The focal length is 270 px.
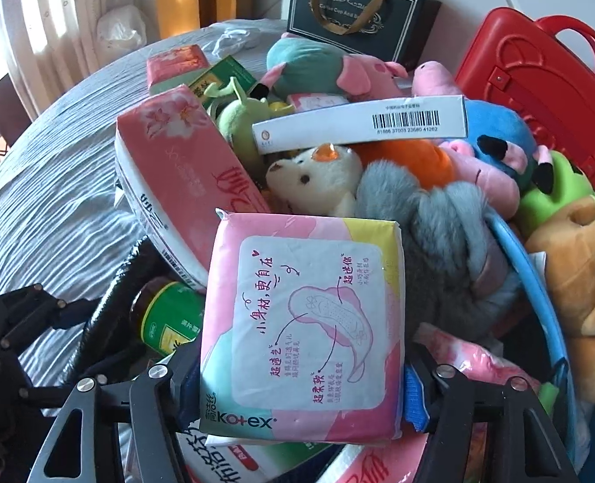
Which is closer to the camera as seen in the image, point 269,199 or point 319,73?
point 269,199

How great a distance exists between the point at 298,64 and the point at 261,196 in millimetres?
196

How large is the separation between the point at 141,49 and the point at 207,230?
60.1 centimetres

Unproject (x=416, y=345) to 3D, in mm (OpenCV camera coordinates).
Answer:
(45, 39, 90)

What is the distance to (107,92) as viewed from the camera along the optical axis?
32.4cm

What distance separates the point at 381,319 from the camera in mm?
78

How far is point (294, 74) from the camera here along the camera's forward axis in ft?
0.826

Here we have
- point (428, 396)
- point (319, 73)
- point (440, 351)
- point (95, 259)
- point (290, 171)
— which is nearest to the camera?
point (428, 396)

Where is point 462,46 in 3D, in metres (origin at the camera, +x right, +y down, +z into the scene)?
(0.310, -0.374, 0.337)

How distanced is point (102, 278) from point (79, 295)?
0.100 ft

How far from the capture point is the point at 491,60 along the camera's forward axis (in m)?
0.222

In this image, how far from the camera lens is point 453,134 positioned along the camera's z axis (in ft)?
0.351

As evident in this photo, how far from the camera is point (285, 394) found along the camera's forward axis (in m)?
0.070

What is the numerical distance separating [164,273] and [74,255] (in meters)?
0.122

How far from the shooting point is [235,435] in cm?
6.6

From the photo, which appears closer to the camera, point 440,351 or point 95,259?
point 440,351

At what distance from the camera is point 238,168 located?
0.137 m

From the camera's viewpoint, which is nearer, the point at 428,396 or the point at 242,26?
the point at 428,396

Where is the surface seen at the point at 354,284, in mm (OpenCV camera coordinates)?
(18, 13, 81)

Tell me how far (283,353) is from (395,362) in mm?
36

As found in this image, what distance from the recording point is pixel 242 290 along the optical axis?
8.0 cm

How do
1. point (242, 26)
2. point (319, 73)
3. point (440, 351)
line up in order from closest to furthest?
1. point (440, 351)
2. point (319, 73)
3. point (242, 26)

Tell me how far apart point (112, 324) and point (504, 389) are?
212 millimetres
